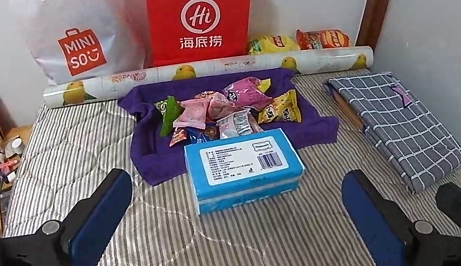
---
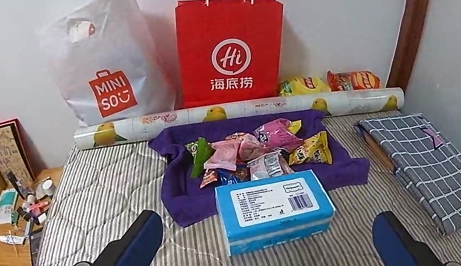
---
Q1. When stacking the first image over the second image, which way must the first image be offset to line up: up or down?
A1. down

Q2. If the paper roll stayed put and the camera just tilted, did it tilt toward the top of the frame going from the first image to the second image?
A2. yes

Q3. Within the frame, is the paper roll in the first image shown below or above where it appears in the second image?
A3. above

